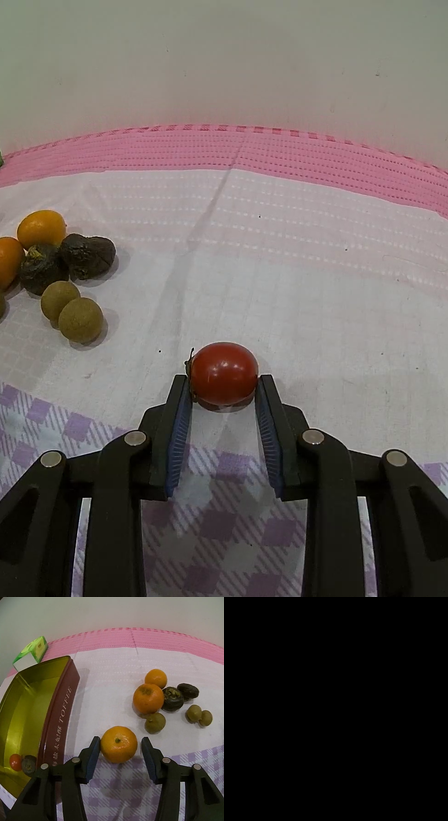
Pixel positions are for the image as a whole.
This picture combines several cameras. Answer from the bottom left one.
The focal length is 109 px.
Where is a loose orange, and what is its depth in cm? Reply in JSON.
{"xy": [119, 744], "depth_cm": 10.5}
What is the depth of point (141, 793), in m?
0.102
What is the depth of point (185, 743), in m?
0.129
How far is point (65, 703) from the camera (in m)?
0.146
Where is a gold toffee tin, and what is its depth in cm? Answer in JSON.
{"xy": [56, 704], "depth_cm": 12.2}
